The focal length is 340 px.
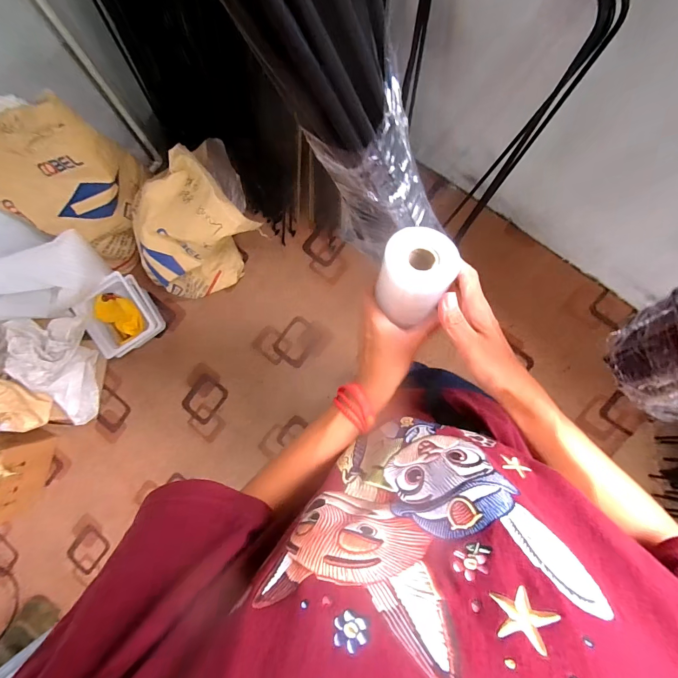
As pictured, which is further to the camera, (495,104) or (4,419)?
(4,419)

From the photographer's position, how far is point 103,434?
1458 mm

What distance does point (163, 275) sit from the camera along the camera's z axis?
1.216m

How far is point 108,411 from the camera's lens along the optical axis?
57.61 inches

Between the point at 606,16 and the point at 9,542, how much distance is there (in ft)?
8.333

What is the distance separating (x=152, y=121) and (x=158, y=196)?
1.591ft

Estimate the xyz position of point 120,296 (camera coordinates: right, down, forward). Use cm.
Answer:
(-85.2, -16.4, 133.6)

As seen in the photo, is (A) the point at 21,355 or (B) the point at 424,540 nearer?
(B) the point at 424,540

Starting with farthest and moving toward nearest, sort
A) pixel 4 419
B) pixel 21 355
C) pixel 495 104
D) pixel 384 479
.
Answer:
pixel 21 355 > pixel 4 419 > pixel 495 104 > pixel 384 479

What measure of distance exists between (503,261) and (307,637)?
4.616ft

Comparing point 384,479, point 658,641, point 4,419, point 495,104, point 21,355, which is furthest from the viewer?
point 21,355

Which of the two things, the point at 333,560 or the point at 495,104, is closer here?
the point at 333,560

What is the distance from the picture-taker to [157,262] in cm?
119.2

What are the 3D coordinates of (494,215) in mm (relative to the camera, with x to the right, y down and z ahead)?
(587, -467, 1296)

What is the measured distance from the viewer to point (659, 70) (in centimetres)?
63.1

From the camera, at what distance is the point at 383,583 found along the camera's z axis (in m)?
0.187

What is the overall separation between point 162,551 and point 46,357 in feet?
4.282

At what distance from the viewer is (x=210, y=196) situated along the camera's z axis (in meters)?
1.042

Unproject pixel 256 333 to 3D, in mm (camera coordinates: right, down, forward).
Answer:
(-335, -24, 1392)

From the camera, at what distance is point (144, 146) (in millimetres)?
1382

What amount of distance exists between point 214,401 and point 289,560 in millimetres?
1300

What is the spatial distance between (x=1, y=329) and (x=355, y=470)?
150.3cm

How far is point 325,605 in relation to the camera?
0.176 m
